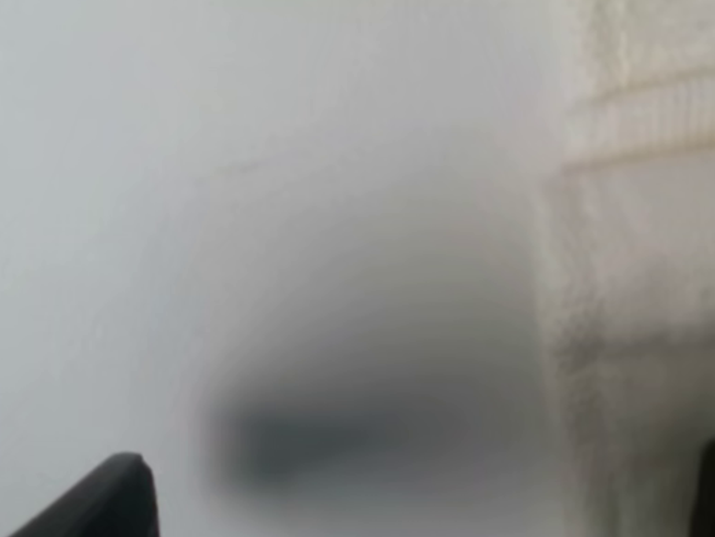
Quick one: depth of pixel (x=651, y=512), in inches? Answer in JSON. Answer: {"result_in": 5.0}
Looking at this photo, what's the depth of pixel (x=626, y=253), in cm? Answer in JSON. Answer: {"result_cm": 11.4}
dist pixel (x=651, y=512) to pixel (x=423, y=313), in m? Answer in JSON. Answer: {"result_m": 0.047}
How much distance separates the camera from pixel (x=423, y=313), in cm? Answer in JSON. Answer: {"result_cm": 12.2}
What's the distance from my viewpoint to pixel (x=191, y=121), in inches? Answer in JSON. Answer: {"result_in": 4.5}
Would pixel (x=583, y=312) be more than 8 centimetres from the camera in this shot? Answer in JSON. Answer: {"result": true}
